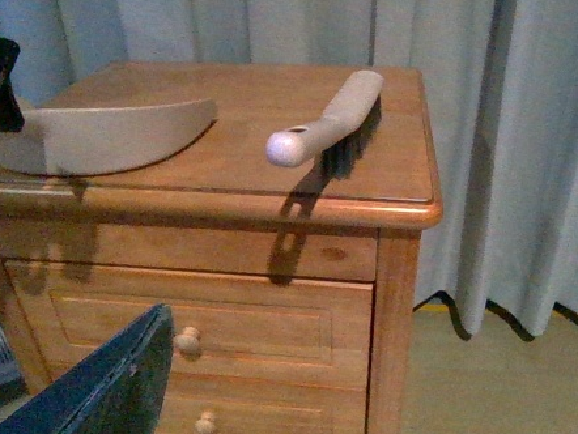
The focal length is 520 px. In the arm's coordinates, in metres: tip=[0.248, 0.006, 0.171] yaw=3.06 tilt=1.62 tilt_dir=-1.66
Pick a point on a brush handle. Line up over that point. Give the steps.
Brush handle: pixel (300, 143)
Where the gripper would land: below the picture
Gap right in the picture ≈ -0.032 m
Gap up in the picture ≈ 0.219 m
Picture right, in the arm's axes = (cos(yaw), sin(yaw)) = (cos(3.06), sin(3.06)) = (-0.997, 0.082)
Picture up, in the arm's axes = (-sin(yaw), cos(yaw)) = (-0.082, -0.997)
Move = gap right × picture right + gap up × picture up = -0.032 × (-0.997, 0.082) + 0.219 × (-0.082, -0.997) = (0.014, -0.221) m
New position = tip + move = (0.248, 0.006) + (0.014, -0.221) = (0.262, -0.215) m
Distance to move = √(0.014² + (-0.221)²) = 0.221 m
Lined up to begin with (within 0.02 m)? 0.221 ≥ 0.02, so no
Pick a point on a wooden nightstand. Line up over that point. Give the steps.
Wooden nightstand: pixel (281, 269)
Where the gripper would land: below the picture
Gap right in the picture ≈ -0.067 m
Gap up in the picture ≈ 0.333 m
Picture right, in the arm's axes = (cos(yaw), sin(yaw)) = (cos(3.06), sin(3.06)) = (-0.997, 0.082)
Picture up, in the arm's axes = (-sin(yaw), cos(yaw)) = (-0.082, -0.997)
Move = gap right × picture right + gap up × picture up = -0.067 × (-0.997, 0.082) + 0.333 × (-0.082, -0.997) = (0.039, -0.337) m
New position = tip + move = (0.248, 0.006) + (0.039, -0.337) = (0.287, -0.331) m
Distance to move = √(0.039² + (-0.337)²) = 0.339 m
Lined up to begin with (within 0.02 m)? 0.339 ≥ 0.02, so no
